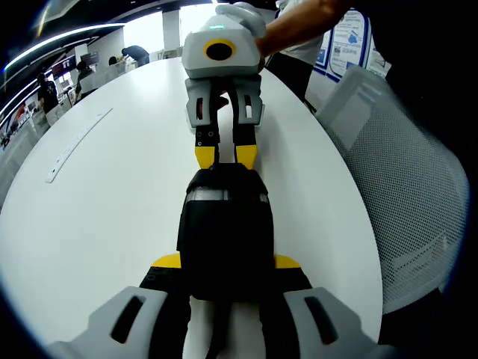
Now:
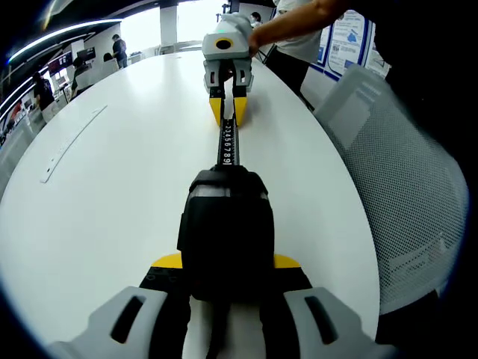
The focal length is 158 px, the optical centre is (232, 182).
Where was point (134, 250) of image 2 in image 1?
[136, 250]
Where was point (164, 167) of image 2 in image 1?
[167, 169]
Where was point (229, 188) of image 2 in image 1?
moved
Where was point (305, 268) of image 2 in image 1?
[304, 268]
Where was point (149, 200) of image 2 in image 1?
[152, 201]
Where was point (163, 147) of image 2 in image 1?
[167, 150]
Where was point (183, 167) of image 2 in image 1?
[186, 169]
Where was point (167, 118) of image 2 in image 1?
[170, 122]
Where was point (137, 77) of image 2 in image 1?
[141, 81]
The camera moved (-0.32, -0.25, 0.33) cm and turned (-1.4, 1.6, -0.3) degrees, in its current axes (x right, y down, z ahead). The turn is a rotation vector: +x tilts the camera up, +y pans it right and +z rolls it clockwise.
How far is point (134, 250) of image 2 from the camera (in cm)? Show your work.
Match in image 1: (136, 250)
Lens distortion: too large to triangulate
Depth by eye: about 12.0 cm
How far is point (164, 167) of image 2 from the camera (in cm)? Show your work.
Match in image 1: (167, 169)
Lens distortion: too large to triangulate
Depth by eye: about 18.6 cm
